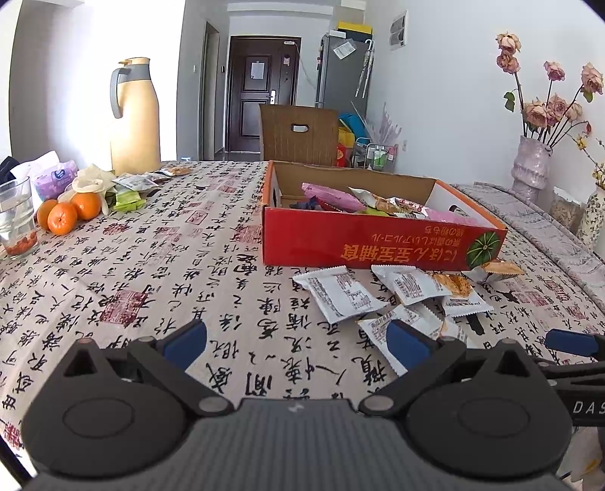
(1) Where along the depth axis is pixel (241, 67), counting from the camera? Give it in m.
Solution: 3.947
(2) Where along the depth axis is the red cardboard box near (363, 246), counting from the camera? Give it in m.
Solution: 0.305
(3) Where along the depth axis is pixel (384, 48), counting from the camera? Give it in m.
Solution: 2.133
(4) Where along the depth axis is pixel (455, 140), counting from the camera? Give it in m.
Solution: 1.270
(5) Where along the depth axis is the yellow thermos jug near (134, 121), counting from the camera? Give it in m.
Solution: 0.544
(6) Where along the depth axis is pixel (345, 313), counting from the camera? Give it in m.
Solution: 0.244
